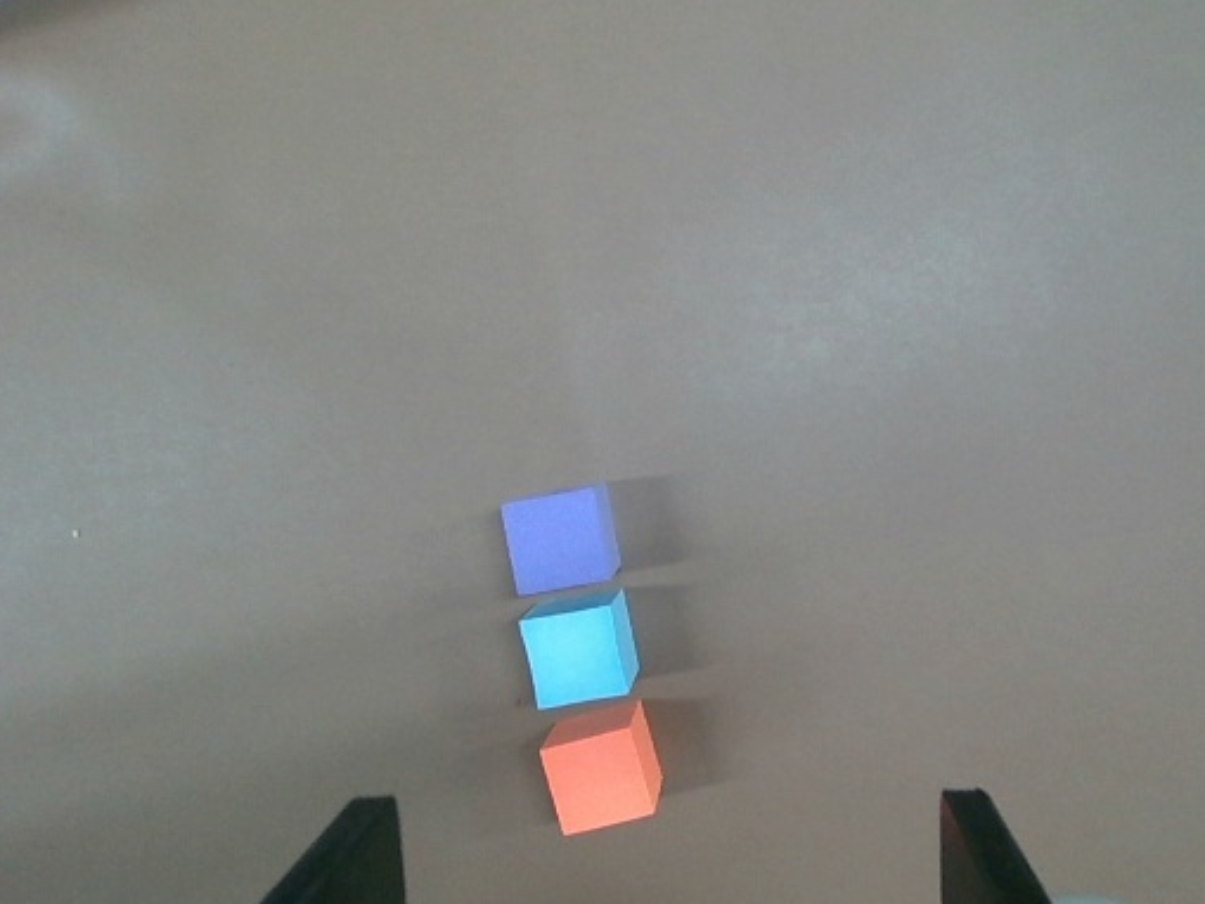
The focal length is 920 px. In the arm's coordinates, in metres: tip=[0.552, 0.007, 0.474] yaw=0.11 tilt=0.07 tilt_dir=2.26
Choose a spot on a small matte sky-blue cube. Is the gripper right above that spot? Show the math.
Small matte sky-blue cube: at (581, 649)
Where the gripper would land: (735, 519)
Offset right in the image ≈ -0.098 m
Offset up in the image ≈ -0.078 m
Image right, in the arm's axes = (cos(yaw), sin(yaw)) = (cos(0.11), sin(0.11)) = (0.994, 0.110)
Image up, in the arm's axes = (-sin(yaw), cos(yaw)) = (-0.110, 0.994)
Move = offset right × image right + offset up × image up = -0.098 × (0.994, 0.110) + (-0.078) × (-0.110, 0.994) = (-0.089, -0.088) m
New position = tip + move = (0.552, 0.007) + (-0.089, -0.088) = (0.463, -0.081) m
Distance to move = √((-0.089)² + (-0.088)²) = 0.125 m
Lined up (within 0.02 m)? 0.125 ≥ 0.02, so no
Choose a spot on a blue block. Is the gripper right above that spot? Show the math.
Blue block: at (562, 536)
Where the gripper would land: (735, 519)
Offset right in the image ≈ -0.108 m
Offset up in the image ≈ -0.003 m
Image right, in the arm's axes = (cos(yaw), sin(yaw)) = (cos(0.11), sin(0.11)) = (0.994, 0.110)
Image up, in the arm's axes = (-sin(yaw), cos(yaw)) = (-0.110, 0.994)
Move = offset right × image right + offset up × image up = -0.108 × (0.994, 0.110) + (-0.003) × (-0.110, 0.994) = (-0.107, -0.015) m
New position = tip + move = (0.552, 0.007) + (-0.107, -0.015) = (0.445, -0.008) m
Distance to move = √((-0.107)² + (-0.015)²) = 0.108 m
Lined up (within 0.02 m)? 0.108 ≥ 0.02, so no
